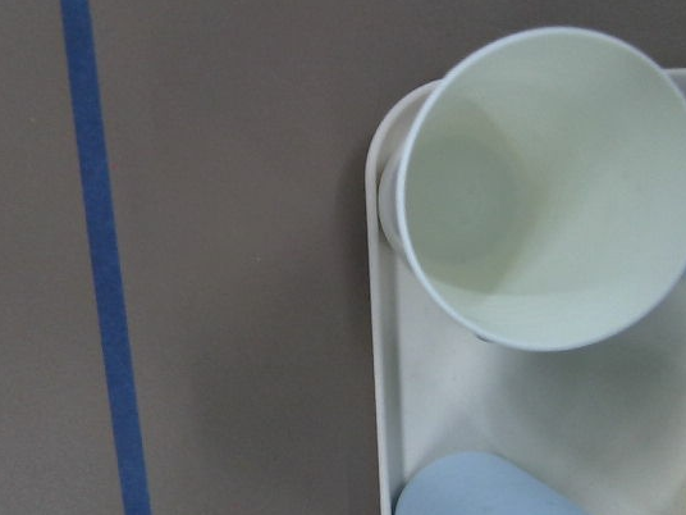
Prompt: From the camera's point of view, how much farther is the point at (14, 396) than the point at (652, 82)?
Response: About 6.5 cm.

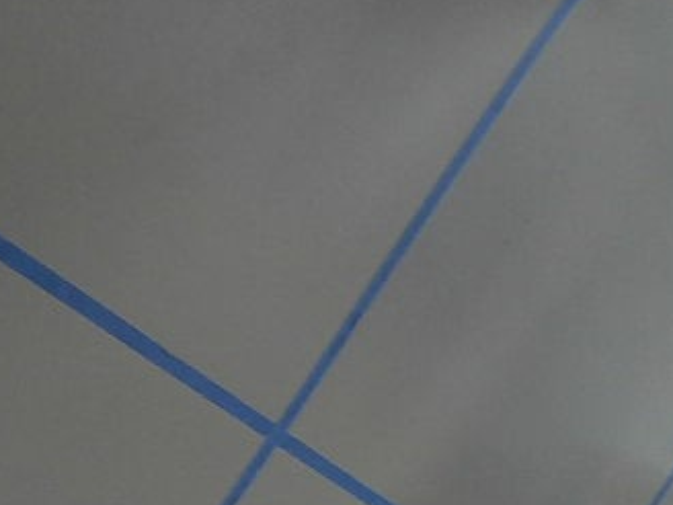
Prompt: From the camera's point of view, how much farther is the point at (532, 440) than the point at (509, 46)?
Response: About 10.2 cm.

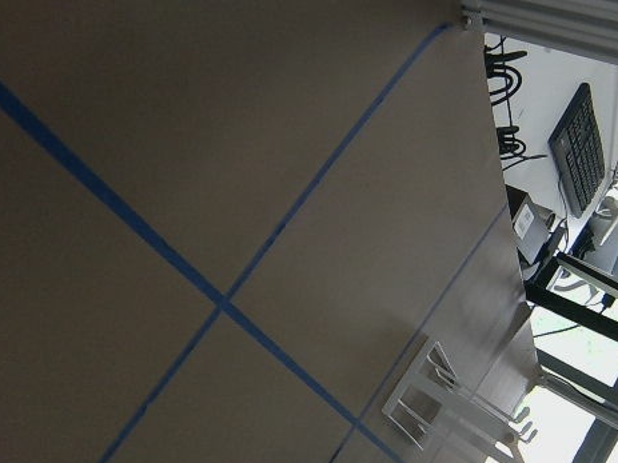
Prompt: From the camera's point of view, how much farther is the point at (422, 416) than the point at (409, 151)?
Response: About 36.2 cm.

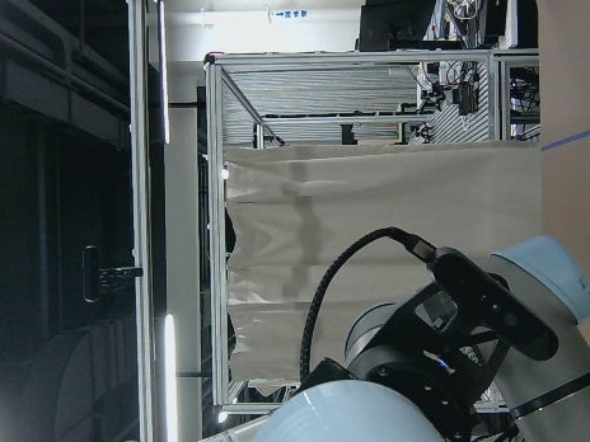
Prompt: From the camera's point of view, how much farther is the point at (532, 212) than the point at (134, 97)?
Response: About 48.9 cm.

